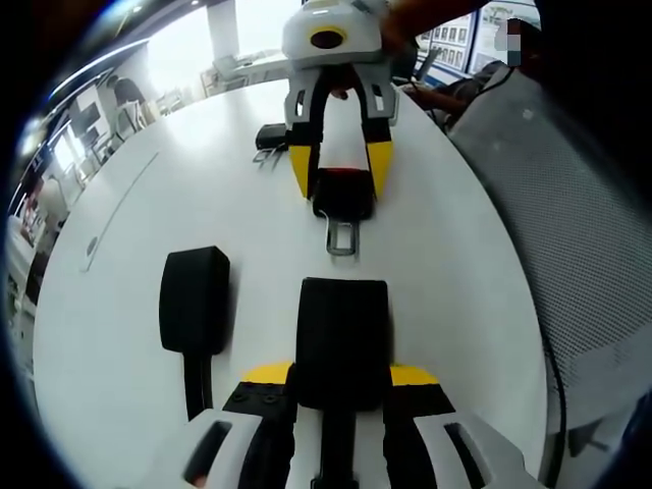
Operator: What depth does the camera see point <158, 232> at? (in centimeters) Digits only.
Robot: 17.6
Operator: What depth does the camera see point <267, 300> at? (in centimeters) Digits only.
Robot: 14.1
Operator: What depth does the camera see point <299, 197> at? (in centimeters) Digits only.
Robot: 19.1
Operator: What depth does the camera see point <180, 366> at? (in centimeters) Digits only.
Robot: 11.2
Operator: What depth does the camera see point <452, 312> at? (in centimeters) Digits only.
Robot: 13.4
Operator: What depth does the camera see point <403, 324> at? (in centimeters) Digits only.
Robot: 13.2
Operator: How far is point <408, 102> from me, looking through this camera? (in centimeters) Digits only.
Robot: 35.8
